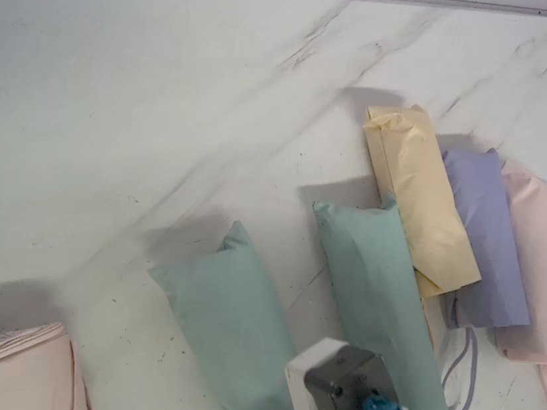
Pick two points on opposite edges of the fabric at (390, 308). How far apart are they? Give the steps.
True size ≈ 6.6 cm
Opposite edges: (341, 321), (421, 301)
Apparent size = √((421 - 341)² + (321 - 301)²) = 82 px
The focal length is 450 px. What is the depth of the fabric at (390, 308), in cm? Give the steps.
Distance = focal length × true size / apparent size = 450 × 6.6 / 82 = 36.2 cm
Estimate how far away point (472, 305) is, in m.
0.401
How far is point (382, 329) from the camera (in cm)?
34.8
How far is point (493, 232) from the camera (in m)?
0.413
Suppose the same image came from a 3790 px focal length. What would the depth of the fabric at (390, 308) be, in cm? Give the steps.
Distance = focal length × true size / apparent size = 3790 × 6.6 / 82 = 305.0 cm
